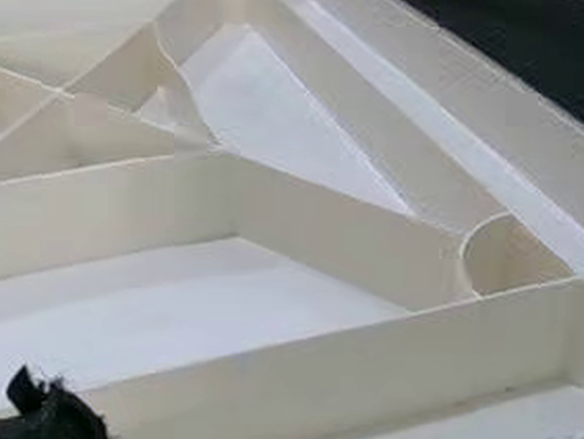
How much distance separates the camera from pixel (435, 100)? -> Roughly 36.2 centimeters
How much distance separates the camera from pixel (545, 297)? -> Roughly 19.3 centimeters
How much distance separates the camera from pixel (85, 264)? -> Roughly 27.3 centimeters
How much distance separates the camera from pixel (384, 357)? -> Roughly 18.7 centimeters
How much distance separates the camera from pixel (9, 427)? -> Roughly 8.7 centimeters
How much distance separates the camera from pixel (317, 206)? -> Roughly 25.8 centimeters
